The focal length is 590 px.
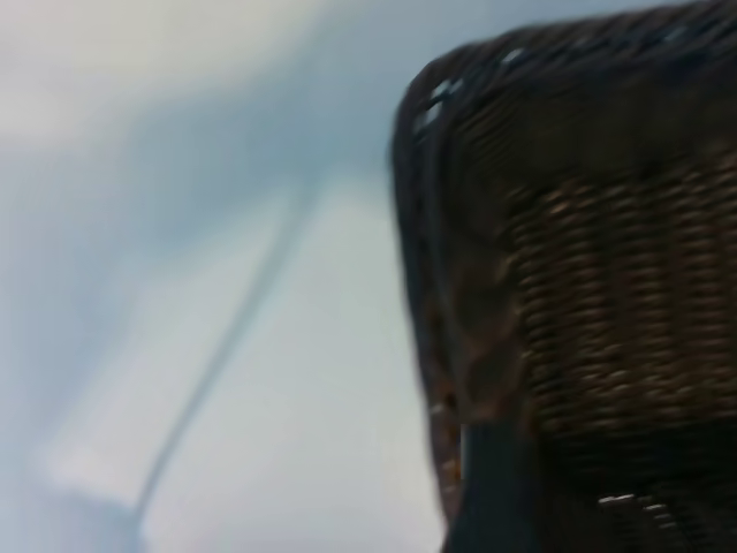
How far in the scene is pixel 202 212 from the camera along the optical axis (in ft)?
0.906

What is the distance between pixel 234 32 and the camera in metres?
0.272

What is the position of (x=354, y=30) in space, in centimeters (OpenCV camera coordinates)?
(-0.9, -10.1, 26.0)

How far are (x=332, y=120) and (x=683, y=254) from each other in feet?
0.526

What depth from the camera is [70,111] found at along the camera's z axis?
0.290 m

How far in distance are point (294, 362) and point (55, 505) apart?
0.480ft

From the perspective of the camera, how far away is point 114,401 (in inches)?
11.37

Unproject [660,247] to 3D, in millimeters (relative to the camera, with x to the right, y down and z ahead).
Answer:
(121, -6, 254)

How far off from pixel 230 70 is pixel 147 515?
0.700 ft

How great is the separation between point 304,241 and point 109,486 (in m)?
0.155

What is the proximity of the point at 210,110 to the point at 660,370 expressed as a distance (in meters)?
0.231

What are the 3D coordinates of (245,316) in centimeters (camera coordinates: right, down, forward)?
(-5.9, 2.5, 27.2)

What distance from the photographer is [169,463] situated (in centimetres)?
28.4

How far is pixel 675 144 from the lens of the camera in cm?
24.7

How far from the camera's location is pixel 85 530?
29.4 cm

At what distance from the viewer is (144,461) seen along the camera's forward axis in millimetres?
287

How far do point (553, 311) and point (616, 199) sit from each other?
0.055 meters

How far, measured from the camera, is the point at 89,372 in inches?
11.44
